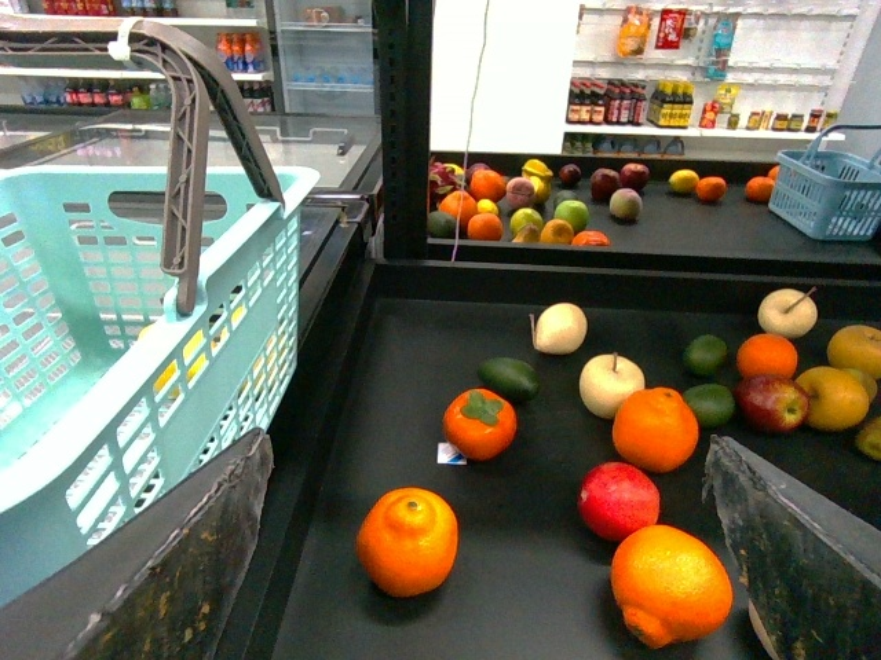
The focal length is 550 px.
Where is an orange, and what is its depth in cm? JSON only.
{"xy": [673, 585], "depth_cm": 43.3}
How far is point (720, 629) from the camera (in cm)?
47.1
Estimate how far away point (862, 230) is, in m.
1.311
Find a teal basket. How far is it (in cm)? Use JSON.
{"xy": [83, 316], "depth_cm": 51.0}
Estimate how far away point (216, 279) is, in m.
0.271
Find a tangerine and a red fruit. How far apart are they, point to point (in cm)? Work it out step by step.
Tangerine: at (409, 541), depth ~ 46.5 cm
Red fruit: at (618, 499), depth ~ 52.3 cm
Difference in the image plane ~ 19.8 cm
Depth difference = 52.3 - 46.5 = 5.8 cm
Total distance = sqrt(difference in the image plane**2 + depth difference**2) = sqrt(19.8**2 + 5.8**2) = 20.6 cm
